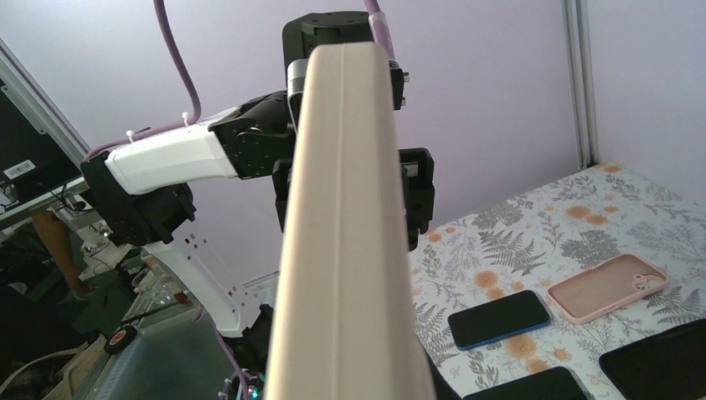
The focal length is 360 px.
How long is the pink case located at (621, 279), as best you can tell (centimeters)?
roughly 15.8 cm

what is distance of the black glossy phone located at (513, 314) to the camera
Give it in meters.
roughly 0.563 m

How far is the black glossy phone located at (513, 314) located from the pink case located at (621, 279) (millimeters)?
roughly 170 mm

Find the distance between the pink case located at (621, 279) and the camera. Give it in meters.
roughly 0.542 m

